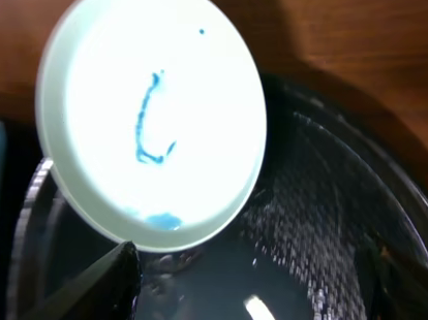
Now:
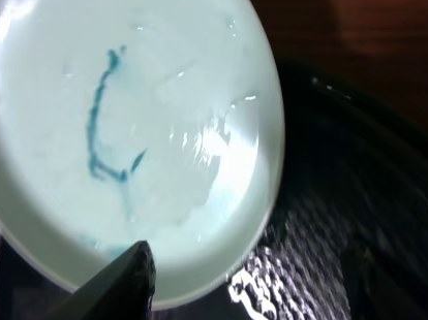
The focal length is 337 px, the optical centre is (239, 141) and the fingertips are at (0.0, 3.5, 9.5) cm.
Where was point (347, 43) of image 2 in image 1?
[310, 63]
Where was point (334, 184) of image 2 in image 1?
[304, 157]
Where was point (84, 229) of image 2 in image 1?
[132, 202]
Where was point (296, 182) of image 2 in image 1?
[279, 157]
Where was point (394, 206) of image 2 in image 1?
[342, 169]
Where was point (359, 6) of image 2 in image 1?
[316, 39]
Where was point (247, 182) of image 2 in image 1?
[245, 160]
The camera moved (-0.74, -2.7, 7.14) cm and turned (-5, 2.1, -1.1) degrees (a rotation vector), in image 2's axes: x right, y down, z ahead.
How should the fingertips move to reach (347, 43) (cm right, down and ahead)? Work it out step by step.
Same point in image 1: (310, 63)
Lens distortion: small
Corrected for the turn = (310, 63) rotated by (5, -2.1, 1.1) degrees = (301, 33)
Parallax in x = 301 - 347 = -46 px
Pixels from centre = 301 - 239 = 62 px
Depth = (focal length * move right - pixels from centre * move ahead) / parallax = (337 * (-0.74) - 62 * 7.14) / (-46) = (-249.38 - 442.68) / (-46) = -692.06 / (-46) = 15.0 cm
Right of the camera = (x - centre x) * depth / focal length = (347 - 239) * 15.0 / 337 = 4.8 cm
Down from the camera = (y - centre y) * depth / focal length = (43 - 141) * 15.0 / 337 = -4.4 cm
From the fingertips = (right, down, depth) - fingertips = (4.8, -4.4, 15.0) - (0.0, 3.5, 9.5) = (4.8, -7.9, 5.5) cm
Between the fingers? no
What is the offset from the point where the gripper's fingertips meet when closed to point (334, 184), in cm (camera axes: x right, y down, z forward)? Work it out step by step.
Same point in image 1: (304, 157)
Lens distortion: small
Corrected for the turn = (304, 157) rotated by (5, -2.1, 1.1) degrees = (291, 129)
Parallax in y = 129 - 184 = -55 px
Pixels from centre = 129 - 141 = -12 px
Depth = (focal length * move down - pixels from centre * move ahead) / parallax = (337 * (-2.7) - (-12) * 7.14) / (-55) = (-909.9 - (-85.68)) / (-55) = -824.22 / (-55) = 15.0 cm
Right of the camera = (x - centre x) * depth / focal length = (334 - 239) * 15.0 / 337 = 4.2 cm
Down from the camera = (y - centre y) * depth / focal length = (184 - 141) * 15.0 / 337 = 1.9 cm
From the fingertips = (right, down, depth) - fingertips = (4.2, 1.9, 15.0) - (0.0, 3.5, 9.5) = (4.2, -1.6, 5.5) cm
Between the fingers? no
